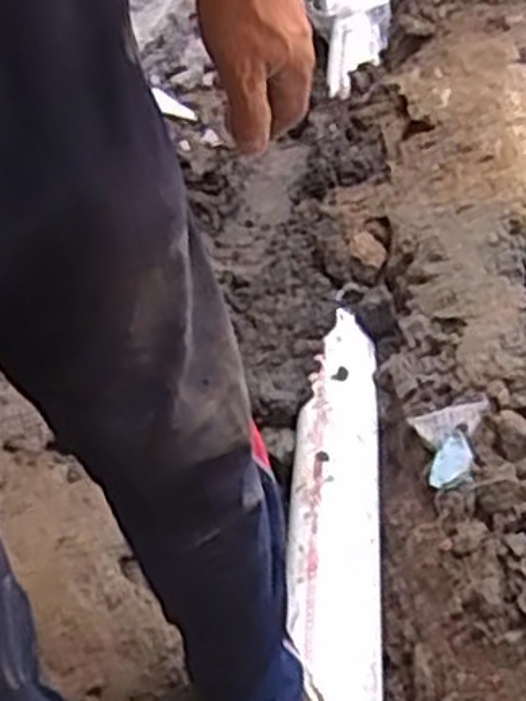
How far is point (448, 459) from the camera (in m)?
1.21
